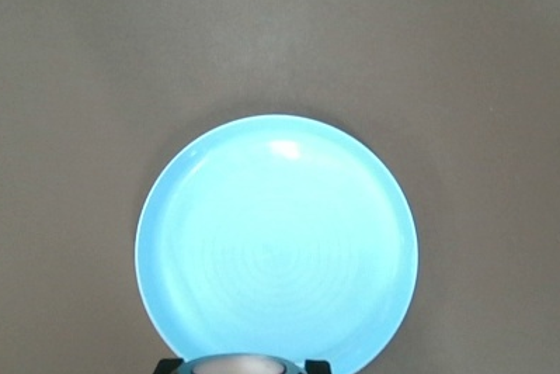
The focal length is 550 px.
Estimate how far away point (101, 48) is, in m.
0.37
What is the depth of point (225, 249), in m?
0.37
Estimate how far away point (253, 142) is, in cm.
36.4
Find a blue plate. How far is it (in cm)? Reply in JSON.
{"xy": [277, 246], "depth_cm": 37.1}
